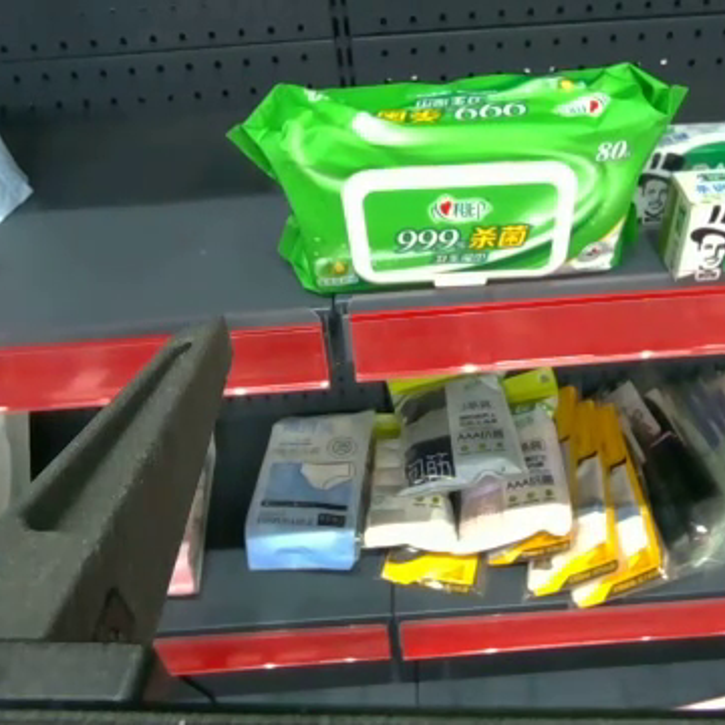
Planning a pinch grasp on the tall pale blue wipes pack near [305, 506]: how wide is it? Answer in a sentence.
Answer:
In reality, the tall pale blue wipes pack near [305, 506] is 4.6 inches wide.
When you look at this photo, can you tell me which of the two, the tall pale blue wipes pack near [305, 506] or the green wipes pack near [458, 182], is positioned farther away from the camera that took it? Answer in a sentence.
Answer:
Between the tall pale blue wipes pack near [305, 506] and the green wipes pack near [458, 182], the more distant from the lens is the tall pale blue wipes pack.
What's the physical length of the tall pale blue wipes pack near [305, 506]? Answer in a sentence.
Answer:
The true length of the tall pale blue wipes pack near [305, 506], not its pixel size, is 6.8 inches.
